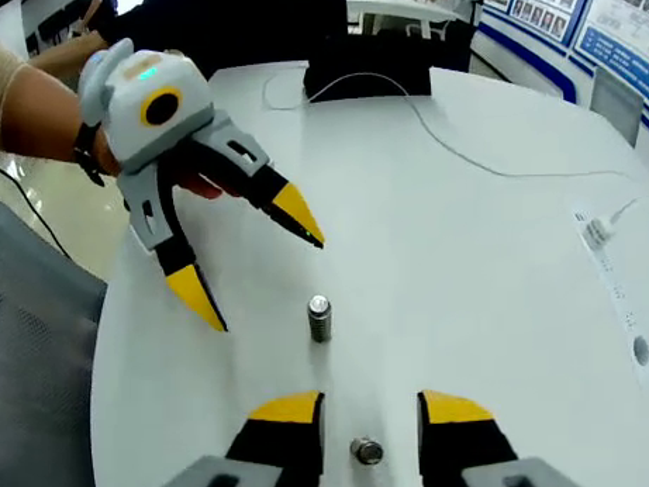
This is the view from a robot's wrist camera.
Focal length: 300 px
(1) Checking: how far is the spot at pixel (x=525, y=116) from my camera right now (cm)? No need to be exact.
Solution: approx. 47 centimeters
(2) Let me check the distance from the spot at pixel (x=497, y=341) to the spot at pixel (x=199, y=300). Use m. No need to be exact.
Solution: approx. 0.24 meters
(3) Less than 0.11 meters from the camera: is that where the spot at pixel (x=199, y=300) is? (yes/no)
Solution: no
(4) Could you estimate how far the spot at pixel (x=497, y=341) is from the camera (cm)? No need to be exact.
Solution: approx. 22 centimeters
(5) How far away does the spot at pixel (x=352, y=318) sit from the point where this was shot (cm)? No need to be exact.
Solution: approx. 23 centimeters
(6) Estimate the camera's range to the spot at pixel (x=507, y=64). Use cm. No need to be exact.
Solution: approx. 239 centimeters
